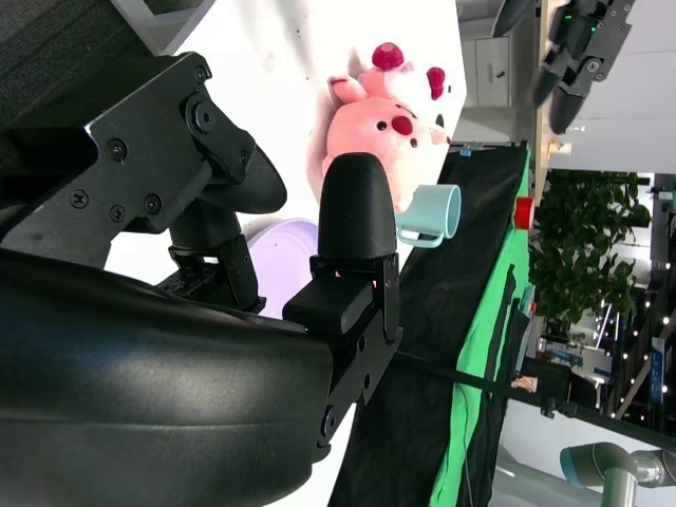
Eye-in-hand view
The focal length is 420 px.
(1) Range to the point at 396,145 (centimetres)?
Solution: ~43.5 cm
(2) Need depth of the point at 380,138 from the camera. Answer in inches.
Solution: ~17.1 in
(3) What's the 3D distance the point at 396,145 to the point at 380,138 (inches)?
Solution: ~0.7 in
